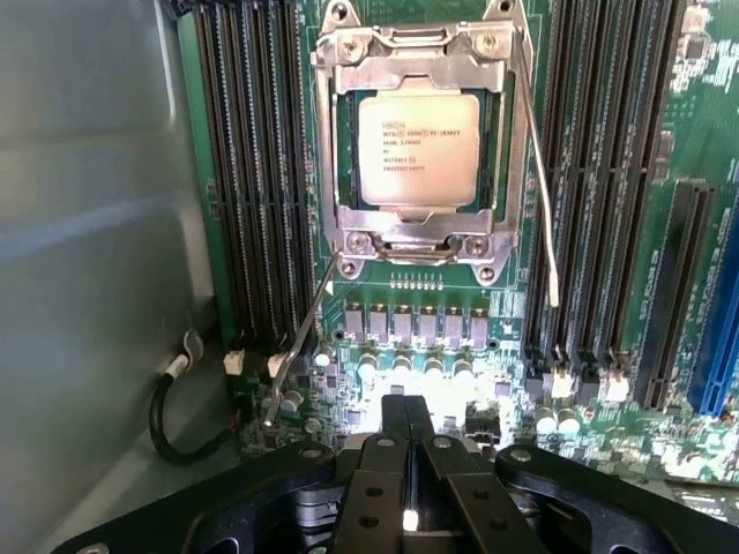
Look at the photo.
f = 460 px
Operator: At what distance from the camera does point (479,45) appear?
Robot: about 14.9 centimeters
Operator: At what distance from the camera does point (368,269) appear?
Robot: about 19.1 centimeters
Operator: At what distance from the camera does point (114,396) appear?
Robot: about 15.5 centimeters
Operator: At what distance from the camera does point (569,323) appear?
Robot: about 18.0 centimeters
Operator: At what distance from the camera does point (273,87) appear?
Robot: about 17.0 centimeters
Operator: At what distance from the camera does point (673,526) appear?
Robot: about 7.5 centimeters
Operator: How far is it from point (114,396) over to point (273,87)?
Robot: about 12.5 centimeters
Operator: How much distance lies between point (569,323) and point (479,45), point to point?
Robot: about 10.9 centimeters
